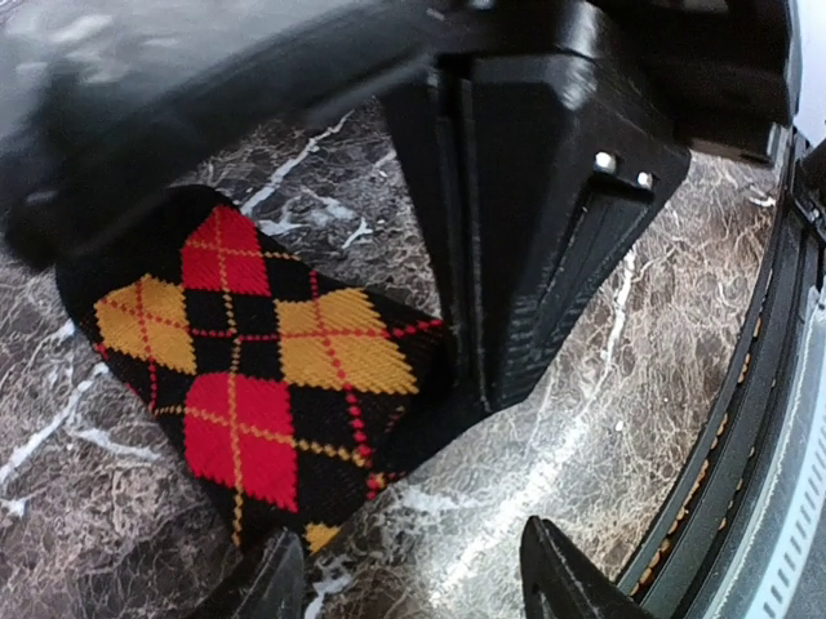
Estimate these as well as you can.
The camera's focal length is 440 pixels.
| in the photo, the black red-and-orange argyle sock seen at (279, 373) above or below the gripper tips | above |
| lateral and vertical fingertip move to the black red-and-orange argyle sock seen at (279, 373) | left 3.8 centimeters, up 1.7 centimeters |
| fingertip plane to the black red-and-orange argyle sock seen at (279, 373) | 4.6 centimeters |
